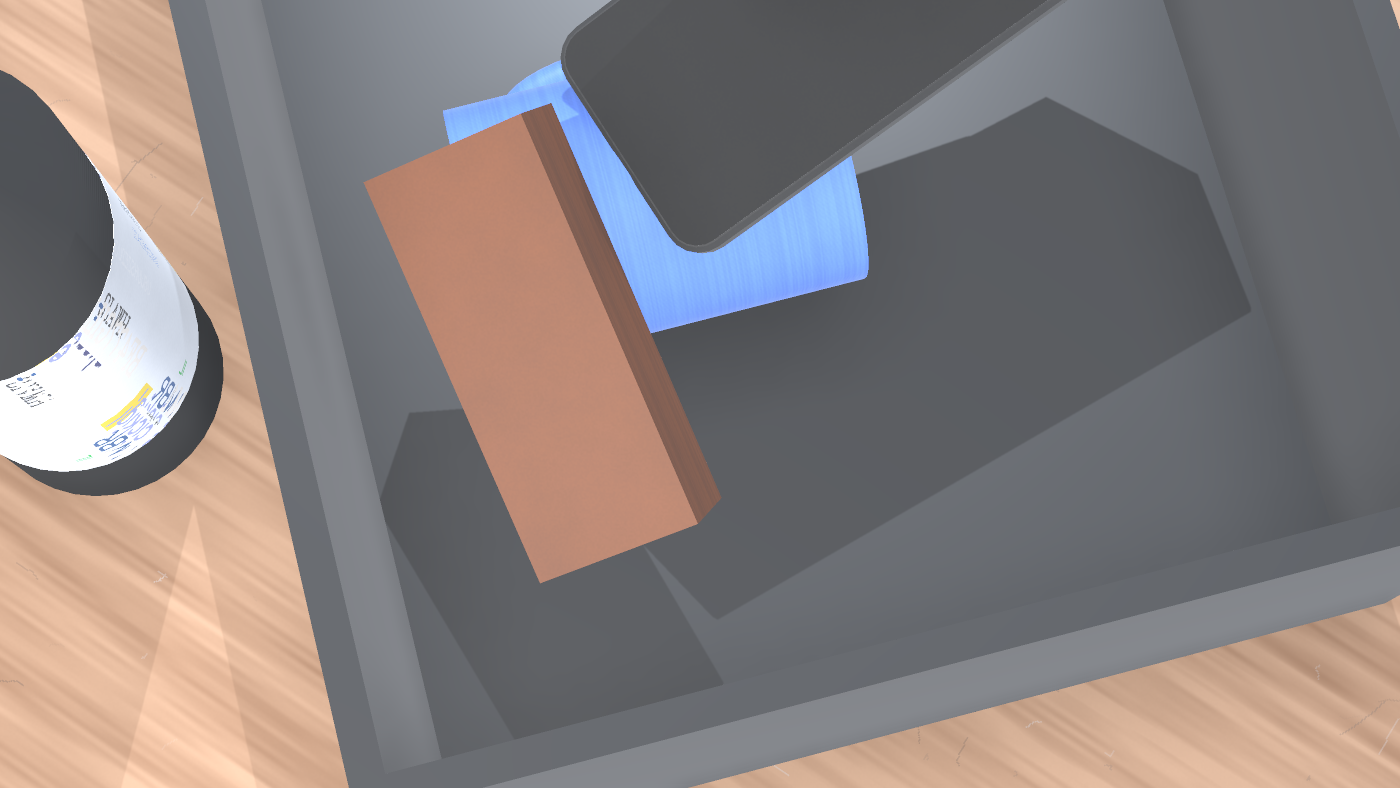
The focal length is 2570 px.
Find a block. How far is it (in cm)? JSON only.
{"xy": [545, 343], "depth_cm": 69.7}
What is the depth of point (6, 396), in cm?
66.7
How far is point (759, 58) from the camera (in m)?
0.716
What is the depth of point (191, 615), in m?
0.790
